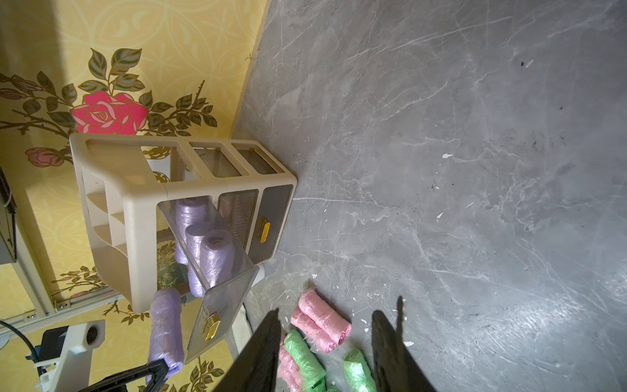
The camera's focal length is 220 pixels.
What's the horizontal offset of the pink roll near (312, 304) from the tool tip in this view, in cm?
left: 1.7

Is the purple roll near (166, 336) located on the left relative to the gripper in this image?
Yes

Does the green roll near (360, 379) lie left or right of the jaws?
right

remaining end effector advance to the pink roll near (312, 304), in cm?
22.2

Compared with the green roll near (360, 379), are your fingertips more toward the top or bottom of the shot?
Top

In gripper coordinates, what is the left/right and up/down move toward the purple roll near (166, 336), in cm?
left: 19.5 and down: 18.2

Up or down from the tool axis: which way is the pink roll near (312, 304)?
down

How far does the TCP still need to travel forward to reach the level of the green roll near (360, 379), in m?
0.131

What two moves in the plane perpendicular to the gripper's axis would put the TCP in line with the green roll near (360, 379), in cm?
right: 6.1 and down: 30.8

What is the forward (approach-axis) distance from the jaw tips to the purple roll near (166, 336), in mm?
110

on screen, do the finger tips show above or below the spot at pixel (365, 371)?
Above

